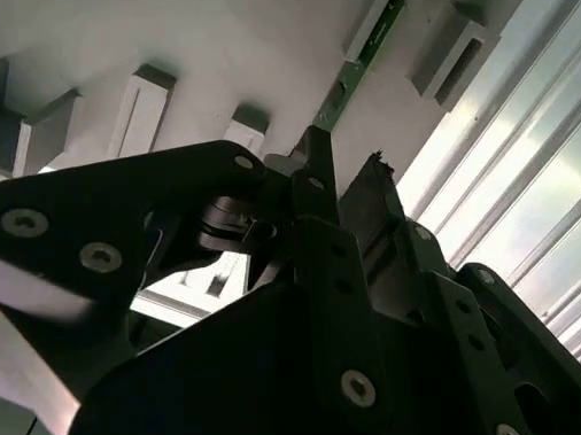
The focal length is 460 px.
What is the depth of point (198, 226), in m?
0.105
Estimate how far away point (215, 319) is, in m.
0.073
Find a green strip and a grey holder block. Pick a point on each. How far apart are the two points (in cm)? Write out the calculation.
Green strip: at (351, 74), depth: about 19.5 cm
Grey holder block: at (464, 44), depth: about 17.7 cm
Difference across the image: about 4.3 cm
Depth difference = 19.5 - 17.7 = 1.8 cm
Distance = sqrt(difference across the image^2 + depth difference^2) = sqrt(4.3^2 + 1.8^2) = 4.7 cm
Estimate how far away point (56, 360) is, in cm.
6.2
